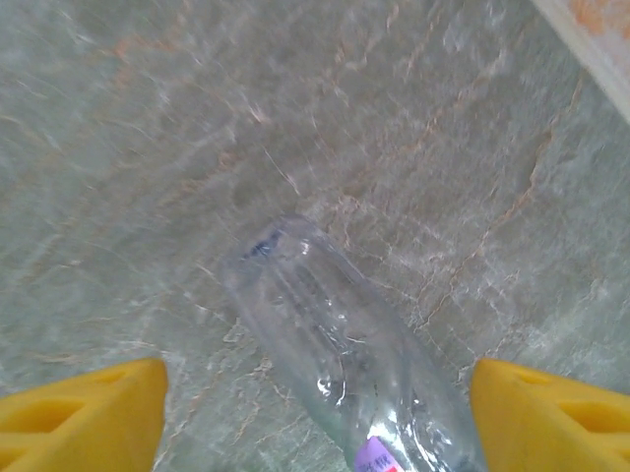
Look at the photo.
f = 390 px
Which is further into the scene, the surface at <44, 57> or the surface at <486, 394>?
The surface at <44, 57>

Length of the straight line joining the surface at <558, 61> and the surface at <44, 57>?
0.280 m

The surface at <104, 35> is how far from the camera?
0.204 m

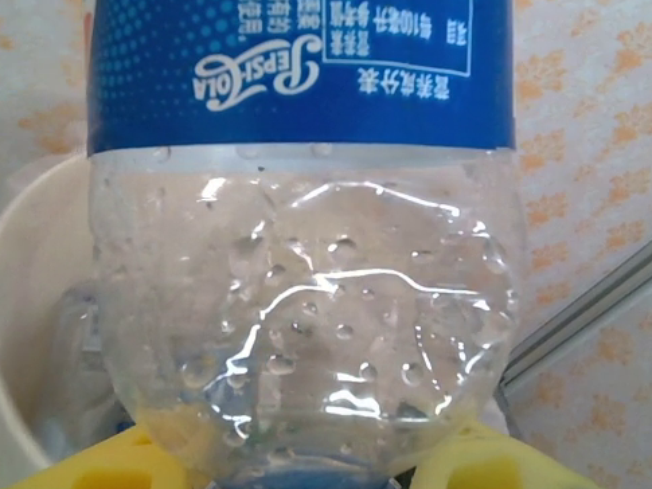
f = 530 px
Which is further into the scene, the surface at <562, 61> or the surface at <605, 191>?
The surface at <605, 191>

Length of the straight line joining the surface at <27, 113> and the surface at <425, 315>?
0.411 m

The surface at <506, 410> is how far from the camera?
0.819 m

